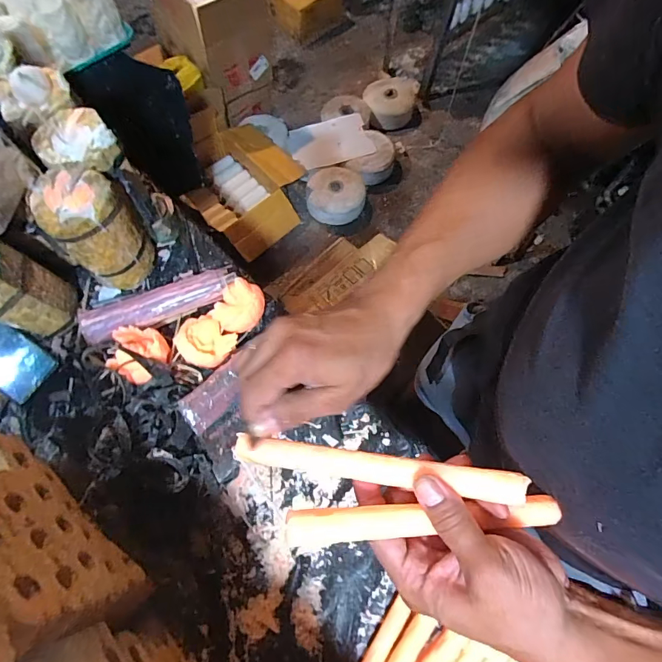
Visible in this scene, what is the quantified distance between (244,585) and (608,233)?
50.9 centimetres

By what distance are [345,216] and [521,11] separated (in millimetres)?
1446

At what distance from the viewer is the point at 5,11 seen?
2.405ft

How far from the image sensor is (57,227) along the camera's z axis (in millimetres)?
460

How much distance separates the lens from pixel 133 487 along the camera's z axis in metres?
0.470

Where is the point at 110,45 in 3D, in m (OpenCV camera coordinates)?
(-0.427, -0.552, 0.785)

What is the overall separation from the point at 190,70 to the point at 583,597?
1.562 m

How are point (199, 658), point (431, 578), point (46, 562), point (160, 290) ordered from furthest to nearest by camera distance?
point (160, 290) → point (199, 658) → point (46, 562) → point (431, 578)

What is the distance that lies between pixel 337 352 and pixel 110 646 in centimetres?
31.6

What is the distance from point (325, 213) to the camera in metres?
1.433

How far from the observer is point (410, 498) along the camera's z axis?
0.921 feet

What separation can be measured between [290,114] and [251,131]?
0.278m

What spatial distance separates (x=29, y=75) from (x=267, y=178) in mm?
918

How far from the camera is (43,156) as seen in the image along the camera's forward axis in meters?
0.493

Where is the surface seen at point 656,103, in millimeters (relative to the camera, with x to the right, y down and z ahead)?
(168, -117, 210)

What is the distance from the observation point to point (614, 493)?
0.780 ft

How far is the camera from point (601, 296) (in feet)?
0.823

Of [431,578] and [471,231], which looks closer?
[431,578]

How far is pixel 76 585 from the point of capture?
309mm

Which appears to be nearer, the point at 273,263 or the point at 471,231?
the point at 471,231

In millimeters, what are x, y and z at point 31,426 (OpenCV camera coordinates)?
(-381, 121, 517)

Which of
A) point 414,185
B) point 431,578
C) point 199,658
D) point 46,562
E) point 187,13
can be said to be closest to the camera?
point 431,578

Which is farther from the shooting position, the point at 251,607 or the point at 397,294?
the point at 251,607
